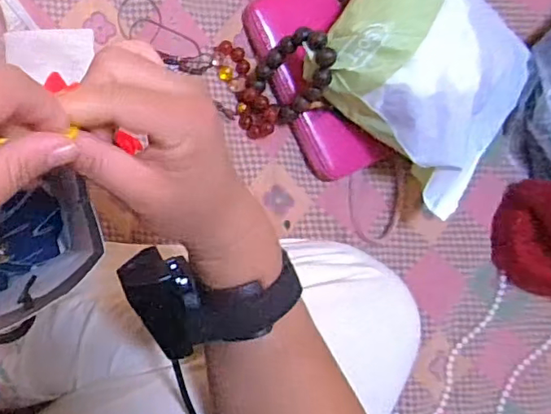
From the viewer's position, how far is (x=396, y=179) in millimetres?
571

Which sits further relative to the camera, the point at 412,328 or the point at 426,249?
the point at 426,249

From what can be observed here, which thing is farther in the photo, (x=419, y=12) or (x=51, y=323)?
(x=419, y=12)

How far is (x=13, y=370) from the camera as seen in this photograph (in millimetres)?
413

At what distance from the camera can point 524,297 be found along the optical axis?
2.041 feet

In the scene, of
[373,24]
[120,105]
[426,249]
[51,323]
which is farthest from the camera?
[426,249]

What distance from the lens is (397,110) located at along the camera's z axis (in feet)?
1.597

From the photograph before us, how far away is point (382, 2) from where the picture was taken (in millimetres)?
479

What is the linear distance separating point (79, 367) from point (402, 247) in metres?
0.334

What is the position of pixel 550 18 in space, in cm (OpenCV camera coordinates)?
(26.8, -19.5, 61.3)

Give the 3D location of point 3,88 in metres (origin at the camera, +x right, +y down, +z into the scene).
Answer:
(-0.098, -0.043, 0.174)

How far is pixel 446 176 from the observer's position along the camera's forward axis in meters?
0.511

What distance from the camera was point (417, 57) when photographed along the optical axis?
1.534ft

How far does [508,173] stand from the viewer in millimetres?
629

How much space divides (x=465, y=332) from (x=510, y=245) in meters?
0.110

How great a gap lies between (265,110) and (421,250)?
0.212 meters

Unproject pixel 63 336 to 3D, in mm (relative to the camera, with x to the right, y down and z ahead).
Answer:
(-176, 108, 423)

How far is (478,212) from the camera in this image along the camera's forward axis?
0.616 m

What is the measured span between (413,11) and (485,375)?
36.9cm

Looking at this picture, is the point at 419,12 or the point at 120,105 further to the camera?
the point at 419,12

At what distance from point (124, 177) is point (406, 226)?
15.43 inches

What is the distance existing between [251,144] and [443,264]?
0.227 meters

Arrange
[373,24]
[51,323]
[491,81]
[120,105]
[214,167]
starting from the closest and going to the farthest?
[120,105]
[214,167]
[51,323]
[373,24]
[491,81]
